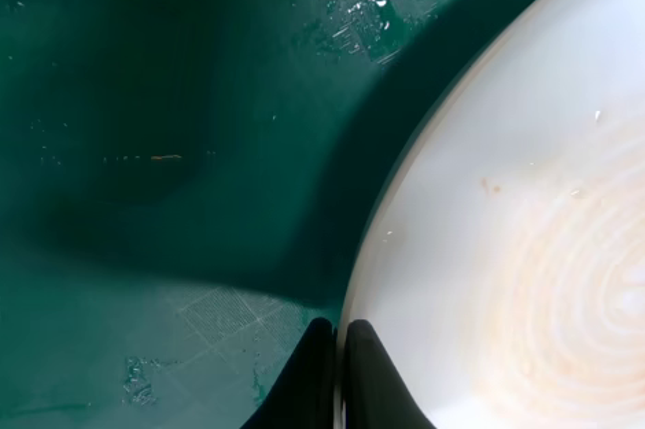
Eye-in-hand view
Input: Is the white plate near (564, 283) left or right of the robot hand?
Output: right
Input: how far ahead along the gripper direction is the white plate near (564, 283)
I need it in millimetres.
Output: 23 mm
